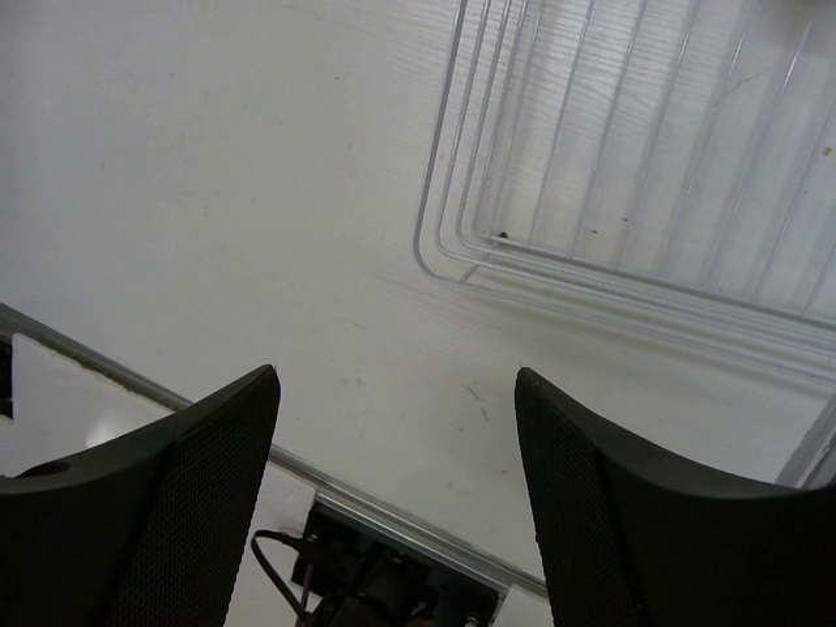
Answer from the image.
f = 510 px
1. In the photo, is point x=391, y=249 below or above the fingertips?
Above.
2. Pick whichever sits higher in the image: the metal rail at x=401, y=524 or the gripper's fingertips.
The gripper's fingertips.
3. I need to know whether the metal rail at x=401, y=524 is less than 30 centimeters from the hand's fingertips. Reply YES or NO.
NO.
